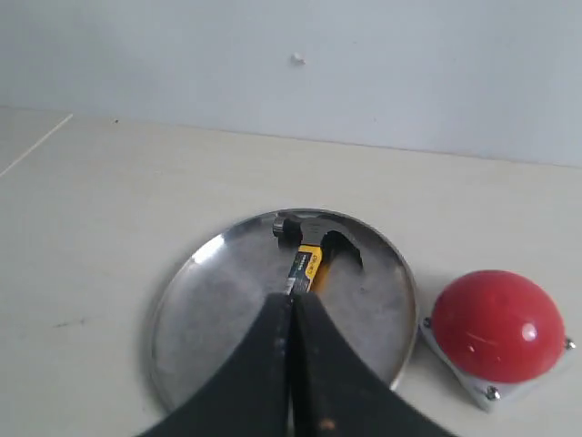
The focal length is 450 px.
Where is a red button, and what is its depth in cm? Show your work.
Location: (497, 327)
Endpoints: (497, 270), (497, 381)
Size in pixels = 381 - 270 = 111 px
Real size: about 7.9 cm
Depth = focal length * real size / size in pixels = 450 * 7.9 / 111 = 32.0 cm
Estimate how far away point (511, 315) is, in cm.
32.1
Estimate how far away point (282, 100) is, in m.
0.604
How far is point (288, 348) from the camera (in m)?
0.094
